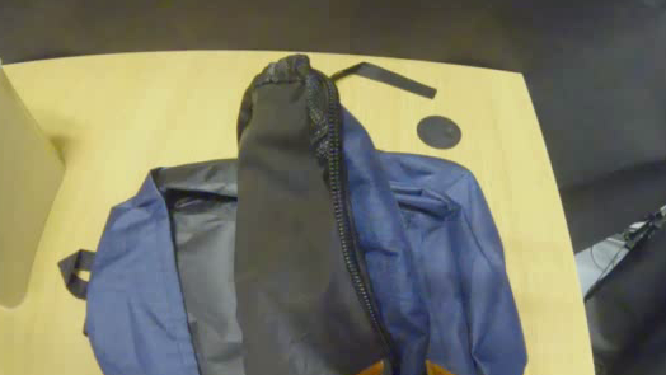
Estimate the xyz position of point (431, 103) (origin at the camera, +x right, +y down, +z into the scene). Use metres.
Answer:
(0.126, -0.127, 0.529)

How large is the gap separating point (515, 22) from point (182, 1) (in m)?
0.449

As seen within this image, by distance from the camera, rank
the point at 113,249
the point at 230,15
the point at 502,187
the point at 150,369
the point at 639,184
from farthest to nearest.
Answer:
the point at 639,184, the point at 230,15, the point at 502,187, the point at 113,249, the point at 150,369

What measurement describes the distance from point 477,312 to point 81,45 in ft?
2.493

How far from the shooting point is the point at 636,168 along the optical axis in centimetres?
59.9

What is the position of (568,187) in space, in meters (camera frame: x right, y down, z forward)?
(0.450, -0.008, 0.715)

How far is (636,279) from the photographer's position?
29.88 inches

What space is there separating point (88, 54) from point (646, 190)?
1.068 meters

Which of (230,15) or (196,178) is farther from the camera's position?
(230,15)

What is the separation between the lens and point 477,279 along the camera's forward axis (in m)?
0.327

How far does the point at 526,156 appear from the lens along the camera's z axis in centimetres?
48.5

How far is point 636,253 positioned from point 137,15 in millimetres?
1150

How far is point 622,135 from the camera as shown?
55.5cm

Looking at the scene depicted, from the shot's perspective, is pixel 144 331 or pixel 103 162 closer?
pixel 144 331

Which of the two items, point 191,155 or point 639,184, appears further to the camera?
point 639,184

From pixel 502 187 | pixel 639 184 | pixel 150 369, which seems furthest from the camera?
pixel 639 184

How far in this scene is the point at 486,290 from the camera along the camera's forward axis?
0.322 meters

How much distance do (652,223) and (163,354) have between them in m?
1.031

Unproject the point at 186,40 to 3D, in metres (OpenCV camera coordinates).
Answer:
(-0.234, -0.260, 0.589)

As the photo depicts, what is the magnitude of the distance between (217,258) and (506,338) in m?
0.270

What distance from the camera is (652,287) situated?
67.8 centimetres

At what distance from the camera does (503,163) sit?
0.478 m

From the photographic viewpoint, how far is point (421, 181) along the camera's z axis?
381mm
